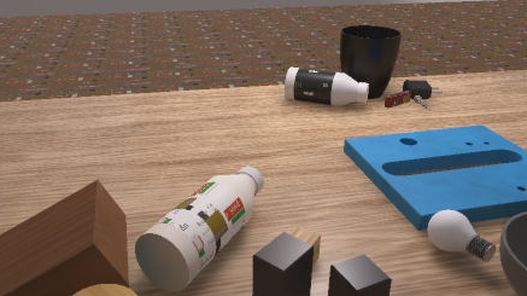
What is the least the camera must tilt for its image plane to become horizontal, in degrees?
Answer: 64°
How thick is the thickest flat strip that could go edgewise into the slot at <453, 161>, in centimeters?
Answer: 3.3cm
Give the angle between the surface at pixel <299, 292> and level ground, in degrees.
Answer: 90°
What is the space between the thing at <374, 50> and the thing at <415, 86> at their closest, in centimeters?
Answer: 2.6cm
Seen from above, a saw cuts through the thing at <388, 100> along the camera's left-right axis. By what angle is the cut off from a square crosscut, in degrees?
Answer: 53°
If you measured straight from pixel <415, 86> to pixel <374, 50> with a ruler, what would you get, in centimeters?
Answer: 10.2cm
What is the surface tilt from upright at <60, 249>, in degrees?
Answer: 63°
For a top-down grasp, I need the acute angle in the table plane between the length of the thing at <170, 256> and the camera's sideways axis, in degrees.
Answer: 63°
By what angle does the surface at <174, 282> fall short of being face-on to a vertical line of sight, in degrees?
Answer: 90°
